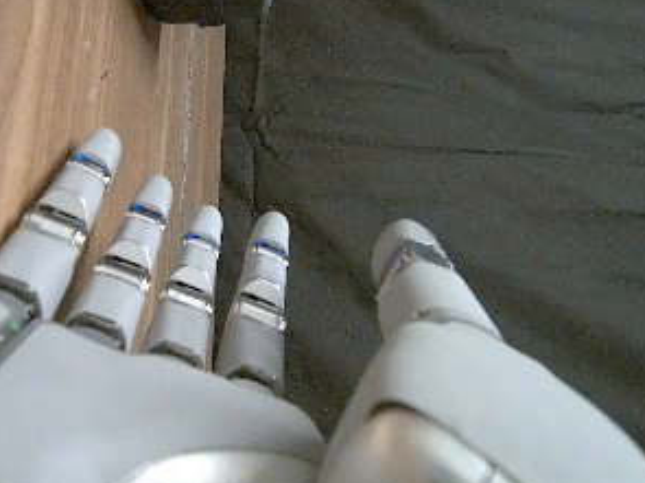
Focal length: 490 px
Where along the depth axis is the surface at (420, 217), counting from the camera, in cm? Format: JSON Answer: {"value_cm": 71.2}
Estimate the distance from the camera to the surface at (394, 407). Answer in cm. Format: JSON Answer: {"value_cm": 6.4}
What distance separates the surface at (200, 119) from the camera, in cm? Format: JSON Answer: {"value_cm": 53.9}
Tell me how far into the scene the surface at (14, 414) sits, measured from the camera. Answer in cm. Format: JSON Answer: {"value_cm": 5.7}
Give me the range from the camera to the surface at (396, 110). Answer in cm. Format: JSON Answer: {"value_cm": 77.0}
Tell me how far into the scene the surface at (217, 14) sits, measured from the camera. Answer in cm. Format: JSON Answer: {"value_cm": 30.0}
